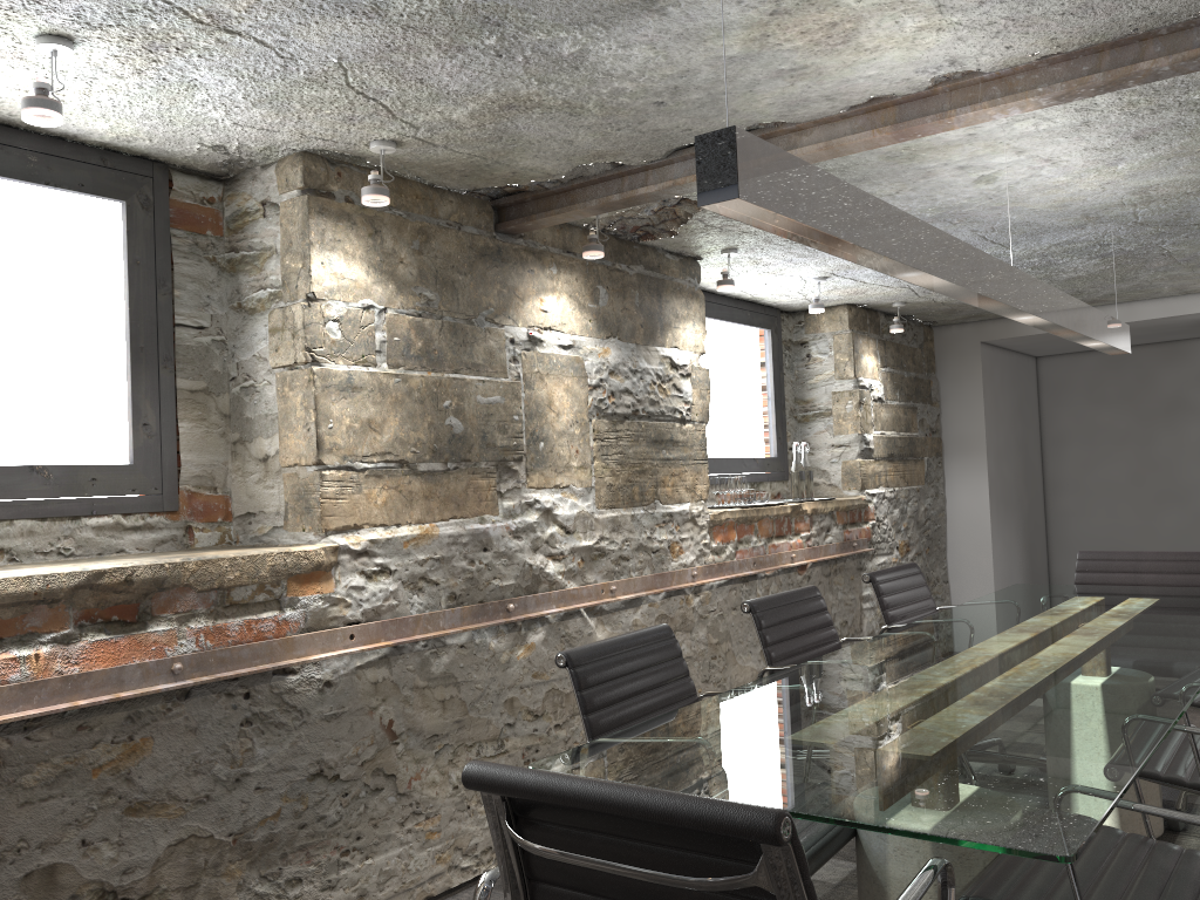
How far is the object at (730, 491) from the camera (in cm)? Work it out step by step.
Opposite edges: (709, 491), (750, 491)
True size ≈ 19.2 cm
Size in pixels = 750 − 709 = 41 px
Focal length ≈ 1040 px
Distance from the camera = focal length × true size / size in pixels = 1040 × 19.2 / 41 = 487.0 cm
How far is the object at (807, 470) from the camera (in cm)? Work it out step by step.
Opposite edges: (806, 441), (809, 499)
True size ≈ 30.0 cm
Size in pixels = √((809 − 806)² + (499 − 441)²) = 58 px
Distance from the camera = focal length × true size / size in pixels = 1040 × 30.0 / 58 = 537.9 cm
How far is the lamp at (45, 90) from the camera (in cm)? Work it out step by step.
Opposite edges: (52, 33), (40, 128)
True size ≈ 19.3 cm
Size in pixels = √((52 − 40)² + (128 − 33)²) = 96 px
Distance from the camera = focal length × true size / size in pixels = 1040 × 19.3 / 96 = 209.1 cm
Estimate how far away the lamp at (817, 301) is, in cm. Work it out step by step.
Opposite edges: (819, 275), (816, 314)
True size ≈ 18.9 cm
Size in pixels = √((819 − 816)² + (314 − 275)²) = 39 px
Distance from the camera = focal length × true size / size in pixels = 1040 × 18.9 / 39 = 504.0 cm
